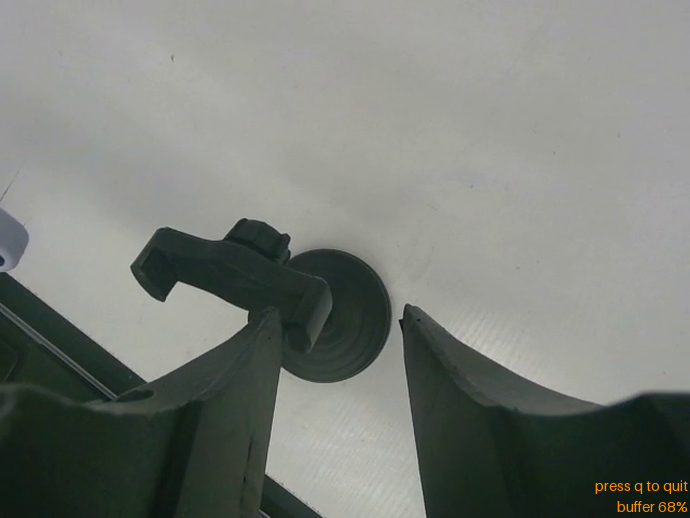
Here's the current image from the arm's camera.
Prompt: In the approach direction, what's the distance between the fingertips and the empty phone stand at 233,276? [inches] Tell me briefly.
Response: 0.7 inches ahead.

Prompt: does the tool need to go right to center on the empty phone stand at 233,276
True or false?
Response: False

